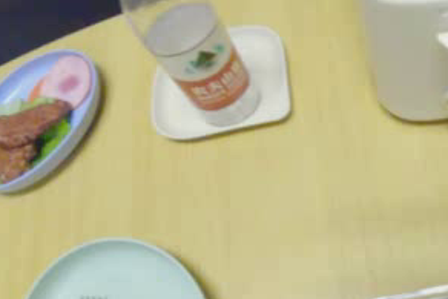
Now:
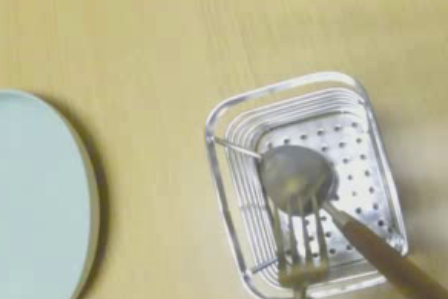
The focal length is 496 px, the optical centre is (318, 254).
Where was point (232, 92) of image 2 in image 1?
[363, 291]
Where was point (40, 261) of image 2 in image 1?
out of view
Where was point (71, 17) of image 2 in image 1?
[205, 184]
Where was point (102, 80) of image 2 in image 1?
[232, 251]
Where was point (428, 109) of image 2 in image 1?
out of view
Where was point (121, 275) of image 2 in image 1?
out of view
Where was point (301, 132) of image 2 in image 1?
out of view
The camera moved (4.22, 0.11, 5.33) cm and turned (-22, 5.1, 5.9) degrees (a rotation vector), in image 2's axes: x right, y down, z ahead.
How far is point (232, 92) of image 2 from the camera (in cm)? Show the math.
Match in image 1: (363, 291)
Lens distortion: too large to triangulate
Depth by eye ≈ 29.6 cm
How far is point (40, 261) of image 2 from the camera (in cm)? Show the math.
Match in image 1: out of view, so can't triangulate
Depth by eye ≈ 32.2 cm
